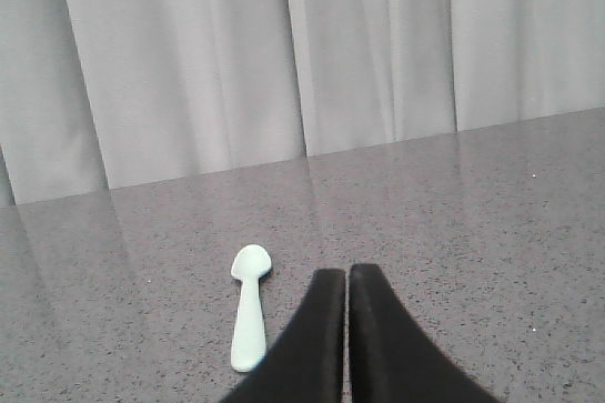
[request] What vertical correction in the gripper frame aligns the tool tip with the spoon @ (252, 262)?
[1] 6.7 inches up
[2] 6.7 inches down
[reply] 2
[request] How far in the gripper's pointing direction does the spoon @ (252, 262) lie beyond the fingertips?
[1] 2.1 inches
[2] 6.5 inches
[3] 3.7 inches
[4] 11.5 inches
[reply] 4
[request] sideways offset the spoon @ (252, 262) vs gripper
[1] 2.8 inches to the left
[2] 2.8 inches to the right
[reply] 1
